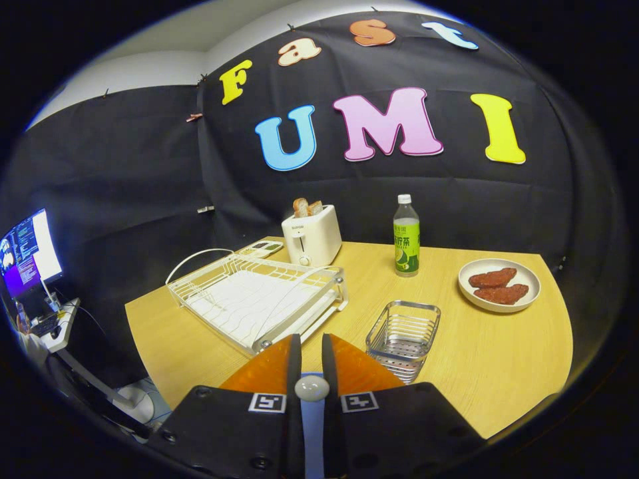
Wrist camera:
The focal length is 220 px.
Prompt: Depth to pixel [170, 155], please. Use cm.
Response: 89

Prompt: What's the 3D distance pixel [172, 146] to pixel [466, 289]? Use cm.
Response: 139

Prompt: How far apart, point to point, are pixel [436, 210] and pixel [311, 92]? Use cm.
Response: 67

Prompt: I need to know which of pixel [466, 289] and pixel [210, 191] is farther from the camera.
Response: pixel [210, 191]

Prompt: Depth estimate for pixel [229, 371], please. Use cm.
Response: 26

